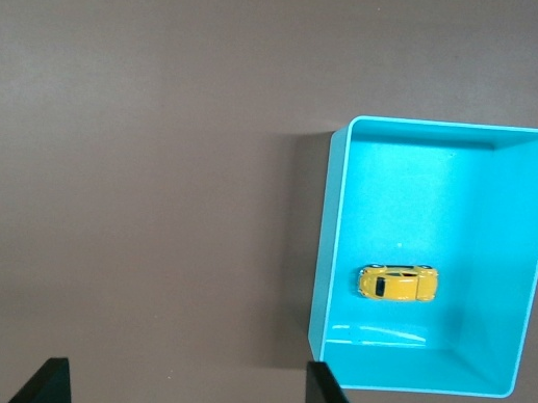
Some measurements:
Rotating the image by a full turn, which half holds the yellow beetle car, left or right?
right
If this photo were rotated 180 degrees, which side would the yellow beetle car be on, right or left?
left
